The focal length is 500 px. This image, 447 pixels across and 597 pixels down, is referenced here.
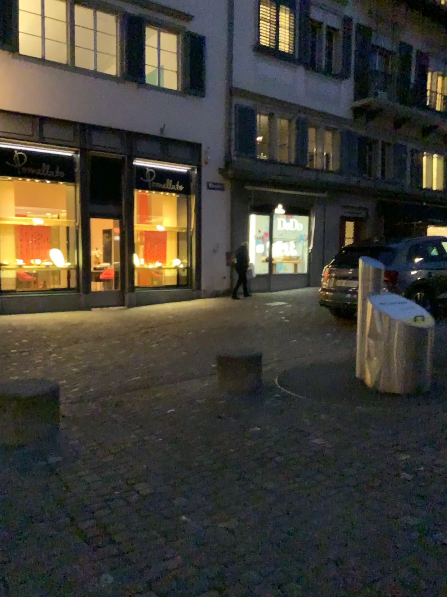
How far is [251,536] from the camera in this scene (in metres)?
2.42

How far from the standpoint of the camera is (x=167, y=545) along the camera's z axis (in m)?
2.37

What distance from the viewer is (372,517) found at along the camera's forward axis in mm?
2551

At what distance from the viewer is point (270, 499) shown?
2793 millimetres

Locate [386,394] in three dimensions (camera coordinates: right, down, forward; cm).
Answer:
(156, 97, 473)

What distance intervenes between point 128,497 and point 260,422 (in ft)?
5.00

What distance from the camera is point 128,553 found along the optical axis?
91.7 inches

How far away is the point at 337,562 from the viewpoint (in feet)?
7.23

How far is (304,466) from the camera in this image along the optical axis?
322 centimetres

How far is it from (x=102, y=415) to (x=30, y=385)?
68 cm

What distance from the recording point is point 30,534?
2.53 metres

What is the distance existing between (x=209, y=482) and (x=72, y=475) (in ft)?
2.98

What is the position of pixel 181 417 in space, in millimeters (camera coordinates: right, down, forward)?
(-357, 1090, 4320)

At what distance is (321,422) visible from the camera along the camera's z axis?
4059 millimetres

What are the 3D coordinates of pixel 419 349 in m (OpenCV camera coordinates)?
(1.90, 0.56, 4.80)
